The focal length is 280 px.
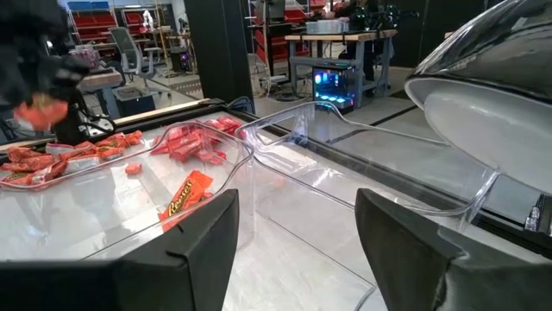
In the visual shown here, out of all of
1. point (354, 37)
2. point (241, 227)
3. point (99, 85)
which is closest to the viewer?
point (241, 227)

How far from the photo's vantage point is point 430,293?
6.5 cm

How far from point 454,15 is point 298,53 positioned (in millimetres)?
1916

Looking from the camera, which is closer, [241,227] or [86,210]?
[241,227]

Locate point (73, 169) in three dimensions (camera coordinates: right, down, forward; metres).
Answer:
(-0.372, 0.027, 0.510)

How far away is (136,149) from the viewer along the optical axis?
59.7 cm

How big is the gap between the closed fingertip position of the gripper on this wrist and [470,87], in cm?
8.8

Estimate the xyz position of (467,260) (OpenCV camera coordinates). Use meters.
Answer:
(0.040, 0.022, 0.058)

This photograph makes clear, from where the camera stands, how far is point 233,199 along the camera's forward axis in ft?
0.298

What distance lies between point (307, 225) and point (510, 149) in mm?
244

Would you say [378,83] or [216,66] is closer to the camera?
[216,66]

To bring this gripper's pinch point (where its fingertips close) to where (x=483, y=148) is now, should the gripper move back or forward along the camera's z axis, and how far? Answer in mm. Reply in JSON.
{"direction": "forward", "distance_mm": 24}

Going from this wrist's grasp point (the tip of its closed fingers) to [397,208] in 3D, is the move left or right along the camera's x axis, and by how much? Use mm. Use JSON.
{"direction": "right", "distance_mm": 27}

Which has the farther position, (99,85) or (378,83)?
(378,83)

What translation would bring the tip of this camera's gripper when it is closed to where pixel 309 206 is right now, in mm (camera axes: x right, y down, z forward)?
(34, 49, 263)

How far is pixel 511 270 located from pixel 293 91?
11.605 ft

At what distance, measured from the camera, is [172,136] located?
0.600m

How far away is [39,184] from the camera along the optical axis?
1.507 ft

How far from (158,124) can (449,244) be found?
735 mm

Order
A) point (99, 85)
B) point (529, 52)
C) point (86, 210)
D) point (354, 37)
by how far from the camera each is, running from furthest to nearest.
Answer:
1. point (354, 37)
2. point (99, 85)
3. point (86, 210)
4. point (529, 52)

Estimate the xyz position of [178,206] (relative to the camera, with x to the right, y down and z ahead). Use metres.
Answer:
(-0.119, 0.063, 0.341)

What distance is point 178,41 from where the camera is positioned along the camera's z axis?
14.436 ft

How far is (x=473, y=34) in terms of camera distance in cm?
13.2

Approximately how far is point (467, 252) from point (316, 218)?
0.292 m

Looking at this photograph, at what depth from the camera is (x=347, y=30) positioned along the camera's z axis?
311.9cm

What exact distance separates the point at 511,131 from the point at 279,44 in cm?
376.6

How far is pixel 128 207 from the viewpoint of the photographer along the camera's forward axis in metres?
0.399
